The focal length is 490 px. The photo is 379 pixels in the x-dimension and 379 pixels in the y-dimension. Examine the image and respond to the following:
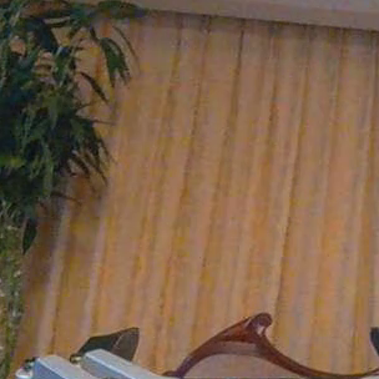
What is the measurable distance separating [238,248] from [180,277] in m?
0.315

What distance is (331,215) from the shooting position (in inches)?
90.92

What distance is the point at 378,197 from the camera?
2.282 meters

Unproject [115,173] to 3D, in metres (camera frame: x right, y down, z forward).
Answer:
(-0.366, -0.075, 2.501)

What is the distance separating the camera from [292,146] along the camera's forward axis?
94.51 inches

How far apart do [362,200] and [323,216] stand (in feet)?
0.663

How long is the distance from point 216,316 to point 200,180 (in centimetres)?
66.5

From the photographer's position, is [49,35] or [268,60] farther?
[268,60]

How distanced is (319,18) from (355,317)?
4.737ft

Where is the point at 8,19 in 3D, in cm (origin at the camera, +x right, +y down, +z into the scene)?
(-64.5, -60.7, 185.3)

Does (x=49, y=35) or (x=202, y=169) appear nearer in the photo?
(x=49, y=35)

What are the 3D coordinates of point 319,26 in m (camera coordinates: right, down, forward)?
(0.668, -0.831, 2.513)

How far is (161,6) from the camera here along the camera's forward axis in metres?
2.517

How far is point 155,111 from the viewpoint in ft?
8.321

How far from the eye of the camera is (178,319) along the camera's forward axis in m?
2.323

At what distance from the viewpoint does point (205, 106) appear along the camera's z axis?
2506 millimetres

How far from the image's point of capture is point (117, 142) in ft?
8.306

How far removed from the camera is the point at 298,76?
8.107 ft

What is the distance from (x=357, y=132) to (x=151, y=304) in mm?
1308

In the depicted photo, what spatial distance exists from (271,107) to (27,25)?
3.774 ft

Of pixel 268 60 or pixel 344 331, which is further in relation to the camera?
pixel 268 60
